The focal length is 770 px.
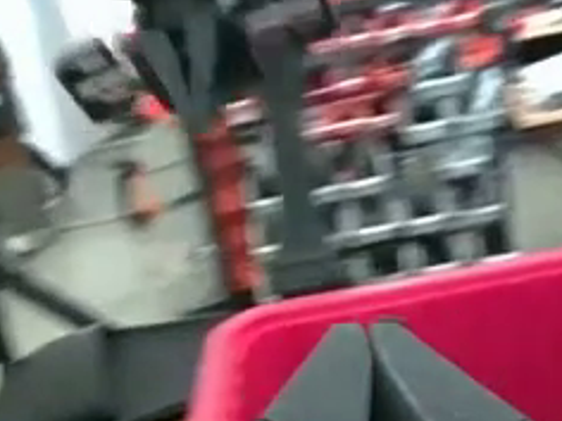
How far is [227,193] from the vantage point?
285.7 centimetres

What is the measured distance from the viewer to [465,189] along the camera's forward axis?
2514 millimetres

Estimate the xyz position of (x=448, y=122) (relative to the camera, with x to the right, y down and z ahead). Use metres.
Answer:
(0.522, -0.272, 2.399)

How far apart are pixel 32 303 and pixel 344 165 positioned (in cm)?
173.6

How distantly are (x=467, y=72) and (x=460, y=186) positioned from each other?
0.374 meters

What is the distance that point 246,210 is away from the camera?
2853mm

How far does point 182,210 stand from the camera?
10.045 feet

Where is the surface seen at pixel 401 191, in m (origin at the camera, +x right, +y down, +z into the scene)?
(0.390, -0.060, 2.504)

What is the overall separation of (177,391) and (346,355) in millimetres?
689

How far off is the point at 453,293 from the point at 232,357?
6.47 inches

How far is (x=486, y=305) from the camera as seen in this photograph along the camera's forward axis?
55.0 cm

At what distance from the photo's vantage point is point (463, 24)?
239.1 centimetres

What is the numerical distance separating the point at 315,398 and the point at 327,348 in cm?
1.6

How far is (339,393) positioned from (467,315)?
0.494 metres

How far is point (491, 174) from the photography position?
249.2cm

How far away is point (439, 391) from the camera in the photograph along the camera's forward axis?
3.15 inches

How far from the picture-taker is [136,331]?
30.66 inches

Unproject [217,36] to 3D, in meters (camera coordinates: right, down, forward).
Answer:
(-0.039, -0.106, 0.473)
